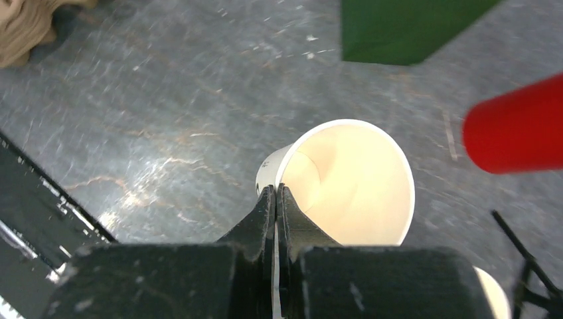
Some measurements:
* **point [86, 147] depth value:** 340 mm
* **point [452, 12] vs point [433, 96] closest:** point [452, 12]
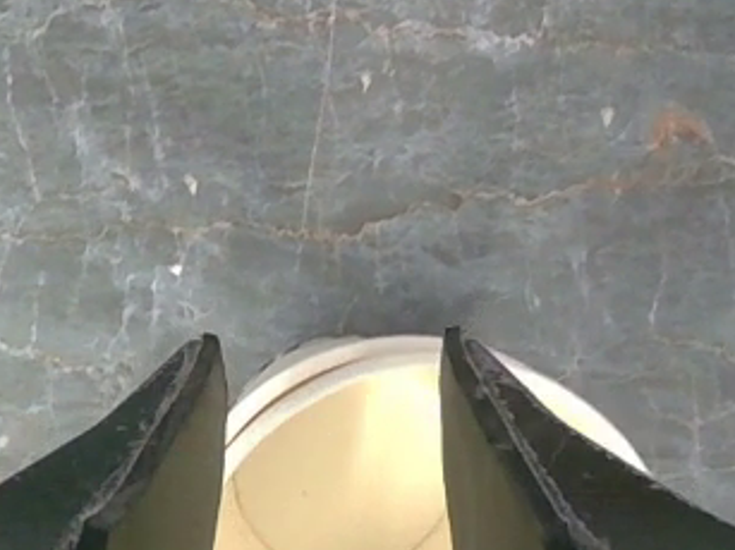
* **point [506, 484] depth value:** 93 mm
